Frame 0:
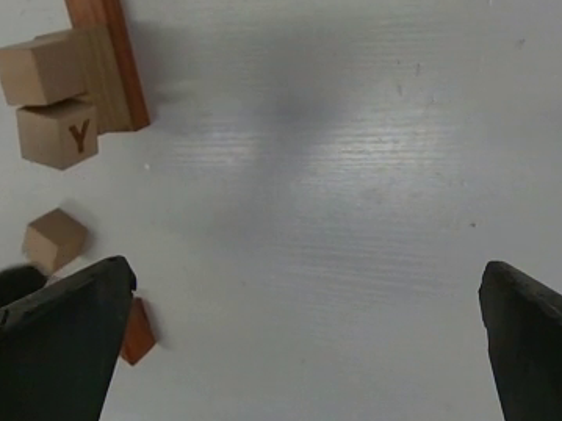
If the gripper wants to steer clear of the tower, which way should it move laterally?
right
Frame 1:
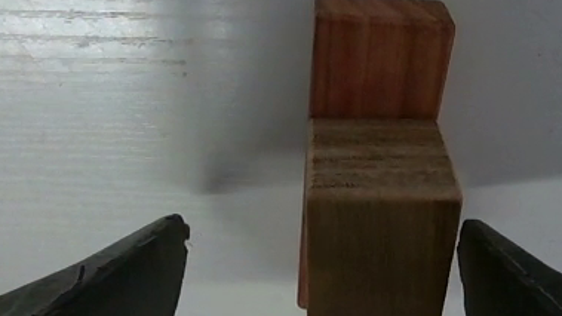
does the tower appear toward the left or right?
right
